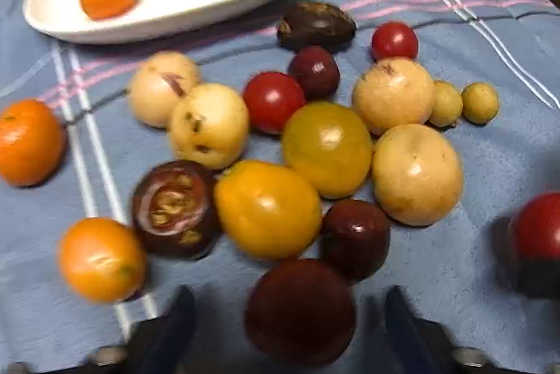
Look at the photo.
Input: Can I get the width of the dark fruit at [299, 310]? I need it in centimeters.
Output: 3.6
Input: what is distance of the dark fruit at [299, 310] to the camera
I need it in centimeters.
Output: 10.0
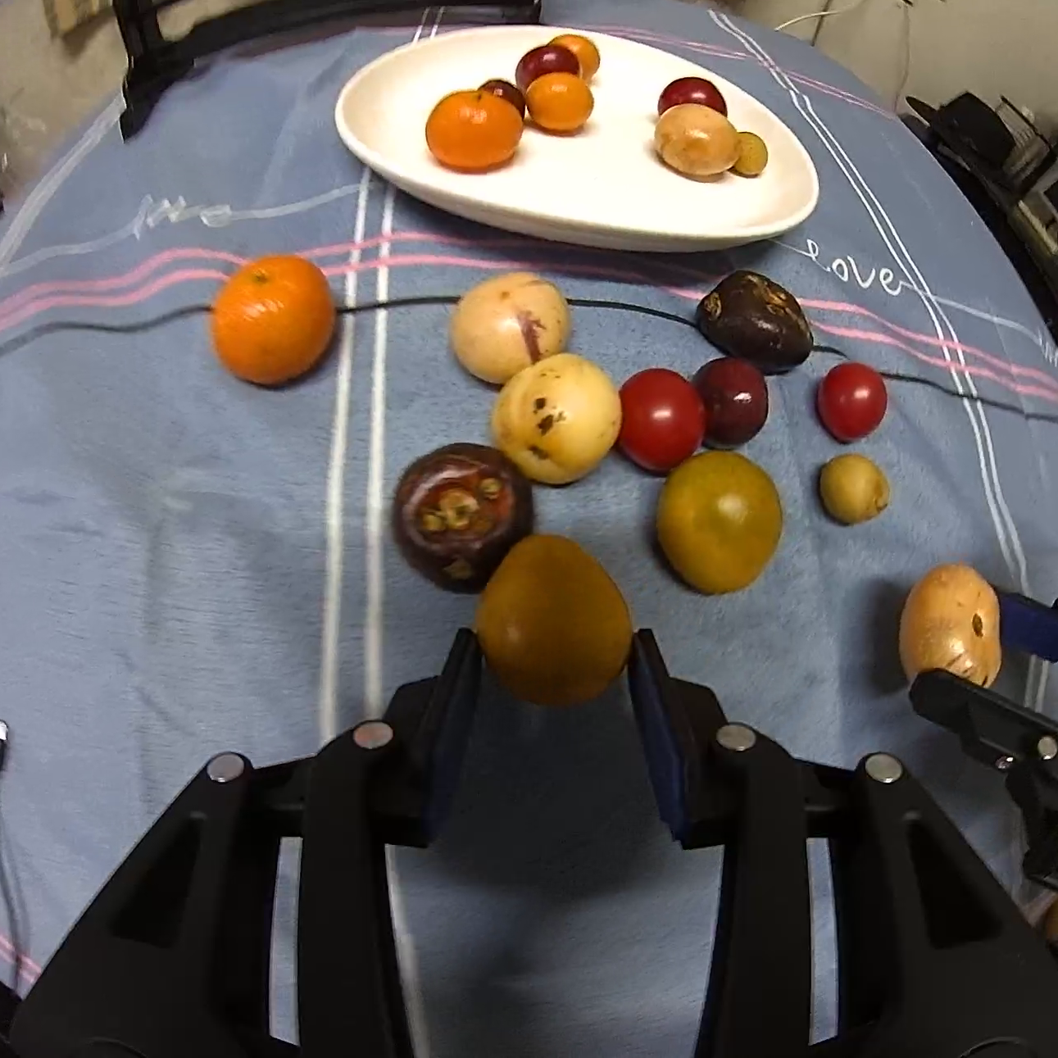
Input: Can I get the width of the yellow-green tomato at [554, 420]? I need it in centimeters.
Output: 3.6
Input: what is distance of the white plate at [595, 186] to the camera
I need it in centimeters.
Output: 20.2
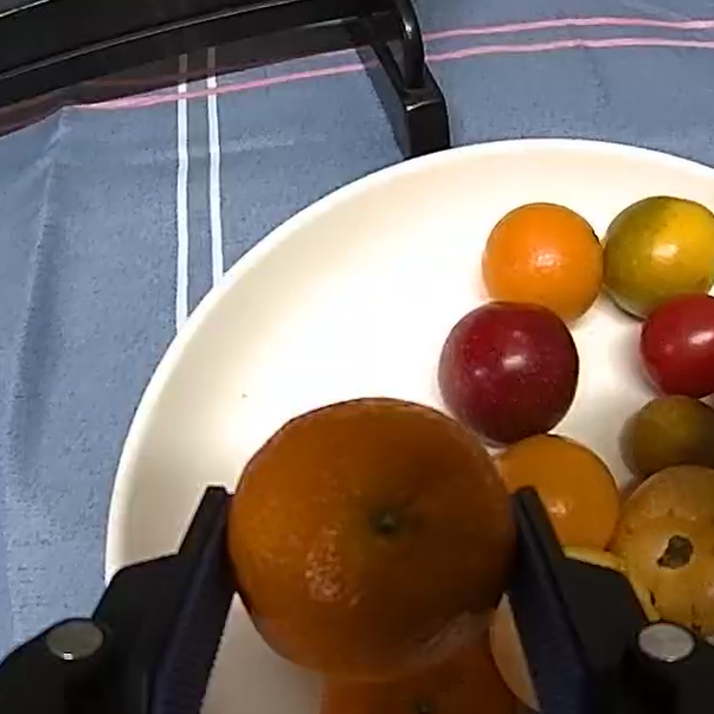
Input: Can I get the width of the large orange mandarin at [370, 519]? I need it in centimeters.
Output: 4.2
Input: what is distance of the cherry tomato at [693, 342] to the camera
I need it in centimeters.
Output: 18.9
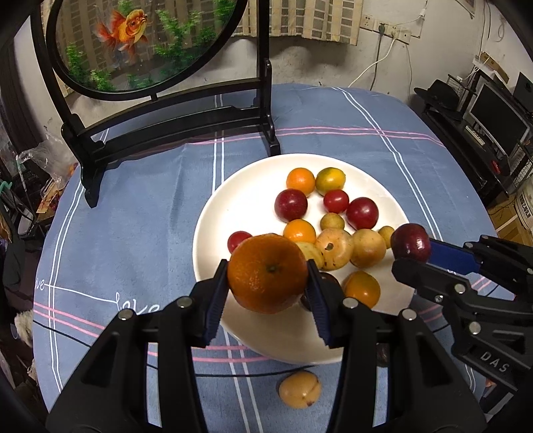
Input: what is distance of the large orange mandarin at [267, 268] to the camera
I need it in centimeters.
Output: 9.6
